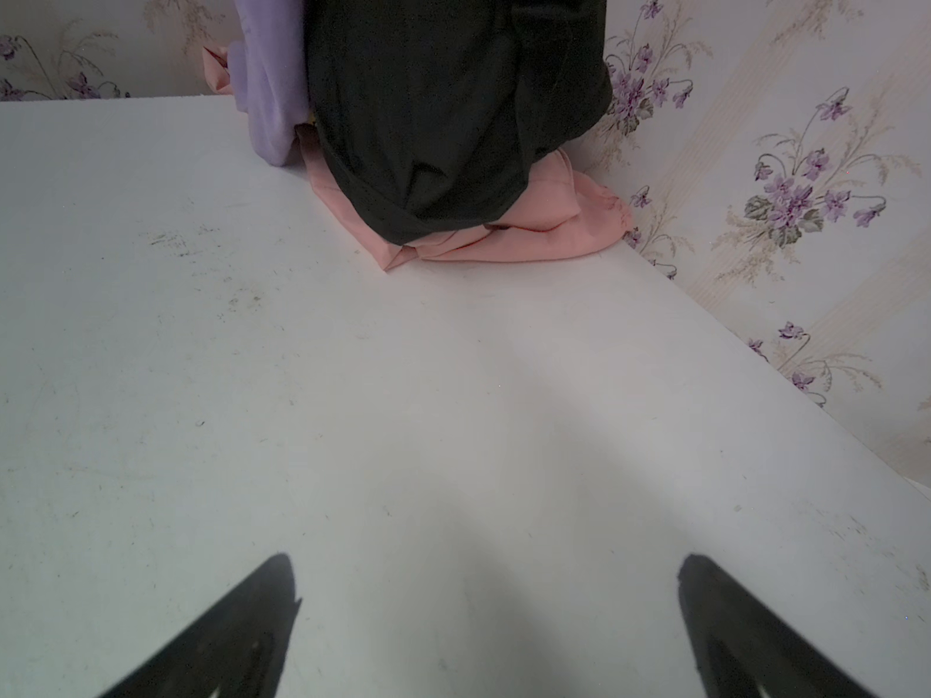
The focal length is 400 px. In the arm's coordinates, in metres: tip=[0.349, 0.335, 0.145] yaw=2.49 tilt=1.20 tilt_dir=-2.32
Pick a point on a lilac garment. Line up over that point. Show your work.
Lilac garment: pixel (267, 57)
Where the gripper would land: (410, 650)
Offset right in the image ≈ -0.170 m
Offset up in the image ≈ 0.355 m
Image right, in the arm's axes = (cos(yaw), sin(yaw)) = (cos(2.49), sin(2.49)) = (-0.795, 0.606)
Image up, in the arm's axes = (-sin(yaw), cos(yaw)) = (-0.606, -0.795)
Move = offset right * image right + offset up * image up = -0.170 * (-0.795, 0.606) + 0.355 * (-0.606, -0.795) = (-0.080, -0.385) m
Goal = tip + move = (0.349, 0.335) + (-0.080, -0.385) = (0.269, -0.050) m
Length of the move = sqrt((-0.080)^2 + (-0.385)^2) = 0.393 m
Lined up before moving (within 0.02 m)? 0.393 >= 0.02, so no
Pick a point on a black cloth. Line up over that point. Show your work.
Black cloth: pixel (451, 89)
Where the gripper would land: (410, 650)
Offset right in the image ≈ -0.022 m (measured in the arm's xy plane; from this camera angle, the point appears right of the landing spot)
Offset up in the image ≈ 0.281 m
Image right, in the arm's axes = (cos(yaw), sin(yaw)) = (cos(2.49), sin(2.49)) = (-0.795, 0.606)
Image up, in the arm's axes = (-sin(yaw), cos(yaw)) = (-0.606, -0.795)
Move = offset right * image right + offset up * image up = -0.022 * (-0.795, 0.606) + 0.281 * (-0.606, -0.795) = (-0.153, -0.237) m
Goal = tip + move = (0.349, 0.335) + (-0.153, -0.237) = (0.196, 0.098) m
Length of the move = sqrt((-0.153)^2 + (-0.237)^2) = 0.282 m
Lined up before moving (within 0.02 m)? 0.282 >= 0.02, so no
